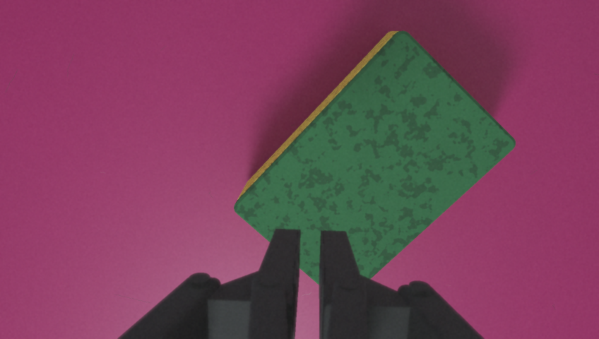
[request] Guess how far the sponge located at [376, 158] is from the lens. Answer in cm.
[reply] 18.6 centimetres
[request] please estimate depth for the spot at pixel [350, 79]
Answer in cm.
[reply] 18.9 centimetres
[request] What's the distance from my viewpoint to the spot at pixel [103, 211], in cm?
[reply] 23.4 centimetres
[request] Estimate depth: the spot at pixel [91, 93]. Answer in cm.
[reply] 21.9 centimetres
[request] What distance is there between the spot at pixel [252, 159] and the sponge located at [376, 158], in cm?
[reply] 6.2 centimetres
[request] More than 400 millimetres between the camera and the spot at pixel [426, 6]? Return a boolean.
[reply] False
